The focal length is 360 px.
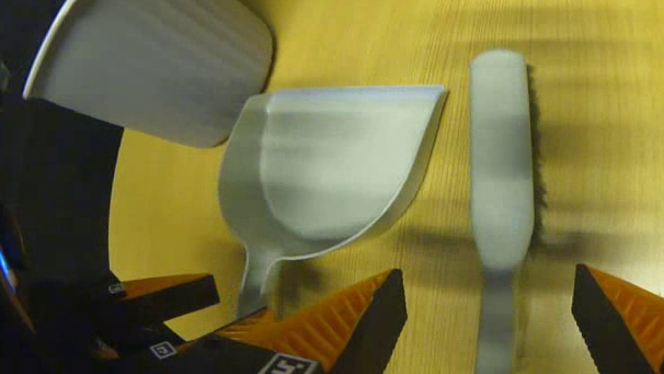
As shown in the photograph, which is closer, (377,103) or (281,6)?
(377,103)

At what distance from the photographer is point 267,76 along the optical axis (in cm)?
37.2

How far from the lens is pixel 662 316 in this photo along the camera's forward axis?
0.226 ft

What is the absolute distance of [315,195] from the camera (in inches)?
11.75

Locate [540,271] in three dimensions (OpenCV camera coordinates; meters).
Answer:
(0.127, 0.066, 0.190)

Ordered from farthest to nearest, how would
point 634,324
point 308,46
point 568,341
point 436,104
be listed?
point 308,46, point 436,104, point 568,341, point 634,324

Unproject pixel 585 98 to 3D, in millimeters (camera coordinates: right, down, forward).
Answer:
(167, -67, 182)

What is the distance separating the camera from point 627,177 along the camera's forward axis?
161 mm

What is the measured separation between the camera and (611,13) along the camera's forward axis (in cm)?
17.1

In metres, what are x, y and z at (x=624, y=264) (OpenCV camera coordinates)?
(0.172, 0.064, 0.157)

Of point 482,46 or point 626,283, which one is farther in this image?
point 482,46

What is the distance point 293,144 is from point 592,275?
0.266 metres

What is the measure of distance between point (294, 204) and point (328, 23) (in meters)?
0.206

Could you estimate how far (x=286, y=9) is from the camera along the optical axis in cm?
37.8

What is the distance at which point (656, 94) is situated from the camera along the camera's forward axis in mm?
150

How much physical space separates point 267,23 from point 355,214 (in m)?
0.290

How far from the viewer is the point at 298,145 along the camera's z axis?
0.316 m

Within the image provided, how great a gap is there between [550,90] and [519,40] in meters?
0.056

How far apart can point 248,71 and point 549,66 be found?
28.4cm

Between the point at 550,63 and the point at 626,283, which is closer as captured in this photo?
the point at 626,283

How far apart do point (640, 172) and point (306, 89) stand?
0.942 feet

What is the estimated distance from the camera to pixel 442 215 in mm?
235

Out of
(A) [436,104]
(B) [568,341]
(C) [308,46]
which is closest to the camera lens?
(B) [568,341]
